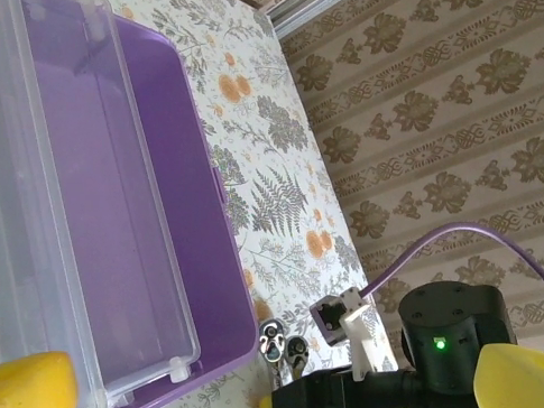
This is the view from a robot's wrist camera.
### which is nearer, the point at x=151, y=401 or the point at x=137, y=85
The point at x=151, y=401

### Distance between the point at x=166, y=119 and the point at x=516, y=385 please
32.8 cm

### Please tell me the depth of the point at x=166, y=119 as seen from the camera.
36.1 cm

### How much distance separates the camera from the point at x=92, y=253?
31.4 cm

